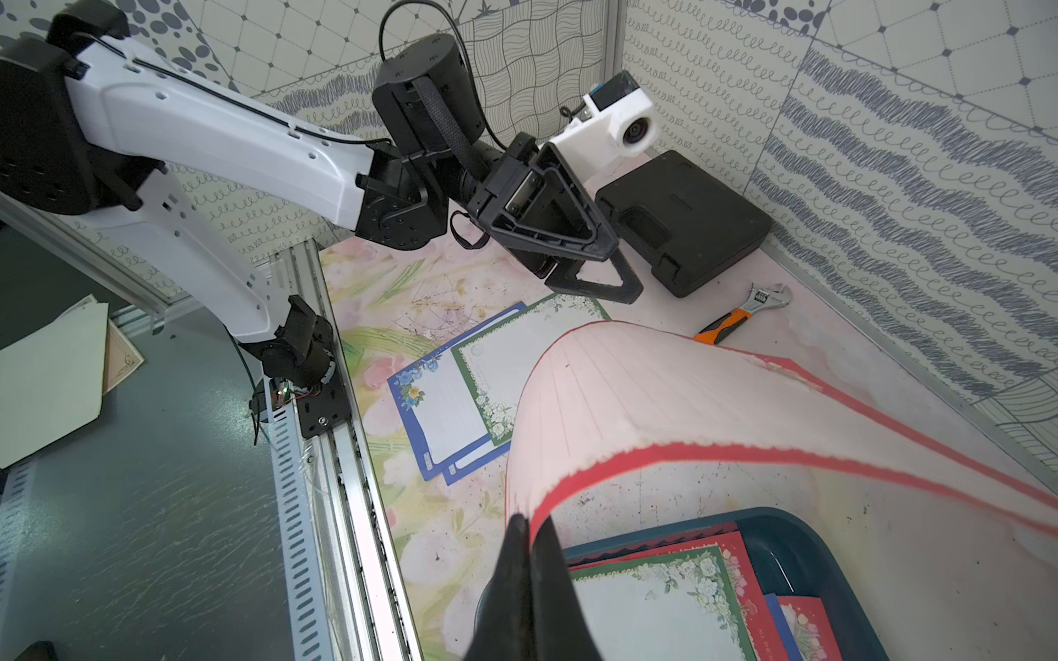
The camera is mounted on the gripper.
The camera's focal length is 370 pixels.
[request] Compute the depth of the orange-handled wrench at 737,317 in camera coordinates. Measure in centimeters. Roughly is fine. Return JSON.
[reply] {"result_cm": 56}
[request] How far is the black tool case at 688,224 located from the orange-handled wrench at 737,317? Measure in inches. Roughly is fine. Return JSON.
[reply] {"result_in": 6}
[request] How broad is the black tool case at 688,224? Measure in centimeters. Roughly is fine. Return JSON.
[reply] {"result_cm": 23}
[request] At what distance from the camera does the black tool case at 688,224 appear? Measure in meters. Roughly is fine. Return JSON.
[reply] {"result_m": 0.59}
